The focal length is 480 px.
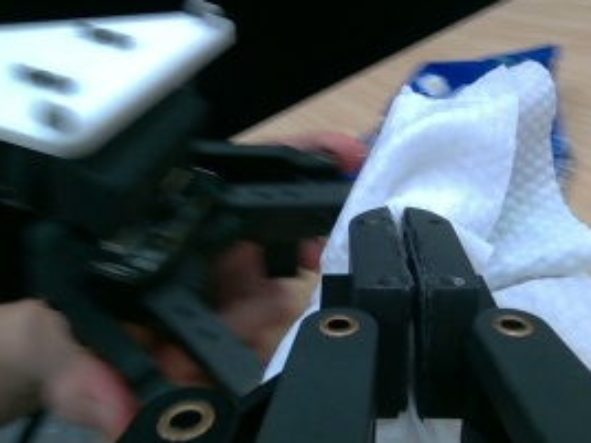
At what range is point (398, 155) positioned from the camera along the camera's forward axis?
121 millimetres

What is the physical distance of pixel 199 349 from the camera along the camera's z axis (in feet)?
0.428

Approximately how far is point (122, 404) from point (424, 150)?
4.20 inches

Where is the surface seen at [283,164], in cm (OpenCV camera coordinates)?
(-0.4, -2.1, 17.9)

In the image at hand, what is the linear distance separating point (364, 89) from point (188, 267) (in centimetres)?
37.7

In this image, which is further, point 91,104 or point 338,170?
point 338,170

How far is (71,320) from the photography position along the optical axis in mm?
138

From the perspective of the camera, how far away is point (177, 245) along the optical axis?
14.6cm

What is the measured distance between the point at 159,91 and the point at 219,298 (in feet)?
0.321

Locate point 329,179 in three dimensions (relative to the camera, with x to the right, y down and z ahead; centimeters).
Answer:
(1.4, -1.6, 18.2)

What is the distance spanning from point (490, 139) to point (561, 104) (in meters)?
0.298

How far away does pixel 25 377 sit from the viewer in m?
0.233

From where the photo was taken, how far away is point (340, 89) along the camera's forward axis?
1.643 feet

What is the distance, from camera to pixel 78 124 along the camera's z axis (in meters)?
0.105

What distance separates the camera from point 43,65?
11.7cm

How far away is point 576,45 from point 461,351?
45.8cm

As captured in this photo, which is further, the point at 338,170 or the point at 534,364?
the point at 338,170

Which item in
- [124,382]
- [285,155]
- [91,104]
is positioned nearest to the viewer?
[91,104]

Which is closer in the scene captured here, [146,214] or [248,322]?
[146,214]

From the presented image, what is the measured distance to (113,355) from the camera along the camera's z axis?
13.4cm

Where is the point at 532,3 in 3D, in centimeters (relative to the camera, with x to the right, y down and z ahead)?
(27.4, -25.3, 52.1)

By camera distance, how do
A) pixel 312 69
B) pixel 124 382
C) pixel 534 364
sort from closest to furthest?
1. pixel 534 364
2. pixel 124 382
3. pixel 312 69

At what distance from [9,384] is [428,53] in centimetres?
46.2
